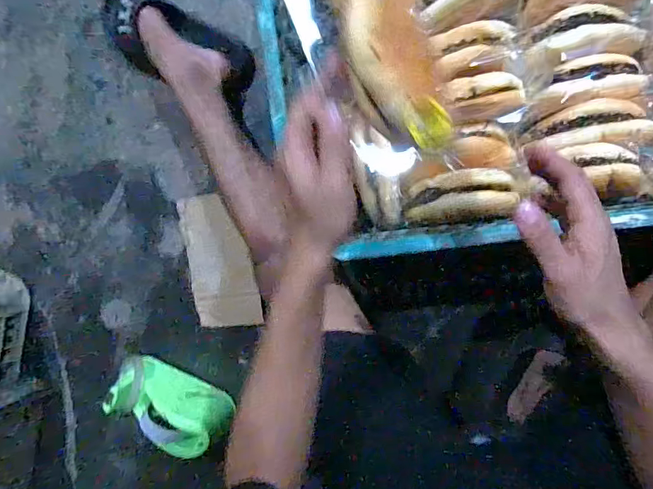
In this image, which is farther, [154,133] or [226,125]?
[154,133]

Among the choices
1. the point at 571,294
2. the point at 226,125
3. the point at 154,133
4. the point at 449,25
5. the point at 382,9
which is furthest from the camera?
the point at 154,133

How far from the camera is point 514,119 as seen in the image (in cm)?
48.2

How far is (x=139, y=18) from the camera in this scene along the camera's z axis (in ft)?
2.438

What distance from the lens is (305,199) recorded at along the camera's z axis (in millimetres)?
318

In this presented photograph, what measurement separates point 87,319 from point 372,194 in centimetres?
70.3

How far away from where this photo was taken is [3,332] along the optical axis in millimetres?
922

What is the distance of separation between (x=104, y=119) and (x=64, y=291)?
35.2 cm

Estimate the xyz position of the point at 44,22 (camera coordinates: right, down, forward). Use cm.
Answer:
(-52.5, -41.7, 88.1)

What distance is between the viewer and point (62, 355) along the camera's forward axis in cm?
93.0

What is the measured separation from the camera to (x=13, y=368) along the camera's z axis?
95.4 cm

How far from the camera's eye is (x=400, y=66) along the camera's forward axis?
12.41 inches

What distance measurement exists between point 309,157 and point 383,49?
92mm

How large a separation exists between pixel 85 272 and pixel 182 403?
345mm

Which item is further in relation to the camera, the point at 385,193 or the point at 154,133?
the point at 154,133

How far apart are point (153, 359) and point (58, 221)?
0.342m

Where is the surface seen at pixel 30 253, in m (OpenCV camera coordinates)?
(-0.594, 0.018, 0.954)

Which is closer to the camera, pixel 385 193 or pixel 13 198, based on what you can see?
pixel 385 193

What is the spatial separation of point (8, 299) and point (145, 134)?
42.3cm

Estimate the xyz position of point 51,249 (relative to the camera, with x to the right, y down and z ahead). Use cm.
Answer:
(-54.9, 1.1, 94.4)

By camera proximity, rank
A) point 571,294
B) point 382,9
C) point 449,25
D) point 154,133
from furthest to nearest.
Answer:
point 154,133, point 449,25, point 382,9, point 571,294

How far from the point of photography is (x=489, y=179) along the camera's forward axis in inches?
19.57

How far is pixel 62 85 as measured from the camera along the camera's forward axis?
0.896 meters
